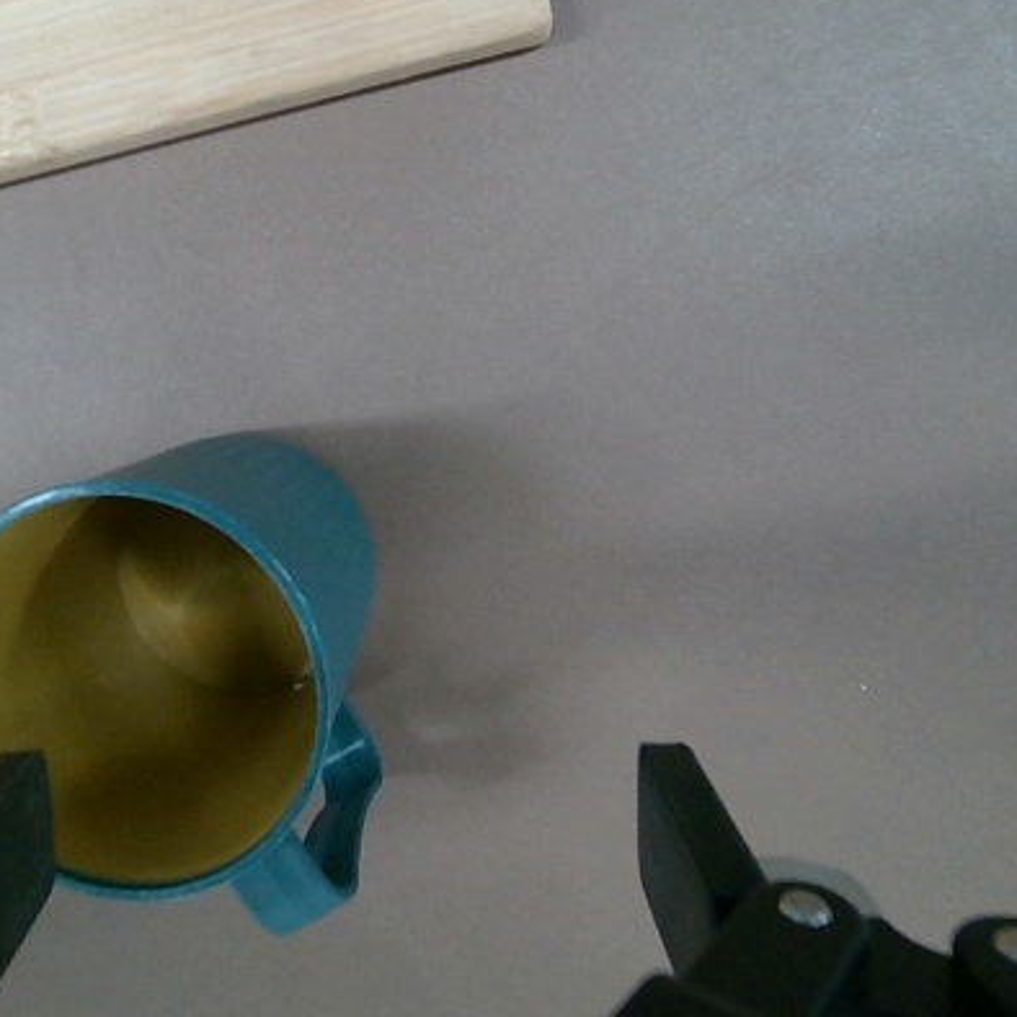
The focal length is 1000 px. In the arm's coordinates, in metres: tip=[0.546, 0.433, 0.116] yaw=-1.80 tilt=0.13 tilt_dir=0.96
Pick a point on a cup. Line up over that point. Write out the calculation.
Cup: pixel (135, 682)
Spot straight below the gripper: (419, 587)
Gap right in the picture ≈ -0.072 m
Gap up in the picture ≈ -0.020 m
Picture right, in the arm's axes = (cos(yaw), sin(yaw)) = (cos(-1.80), sin(-1.80)) = (-0.227, -0.974)
Picture up, in the arm's axes = (-sin(yaw), cos(yaw)) = (0.974, -0.227)
Move = gap right × picture right + gap up × picture up = -0.072 × (-0.227, -0.974) + (-0.020) × (0.974, -0.227) = (-0.003, 0.075) m
Target = tip + move = (0.546, 0.433) + (-0.003, 0.075) = (0.543, 0.508) m
Length of the move = √((-0.003)² + 0.075²) = 0.075 m
Lined up before the move (within 0.02 m)? 0.075 ≥ 0.02, so no
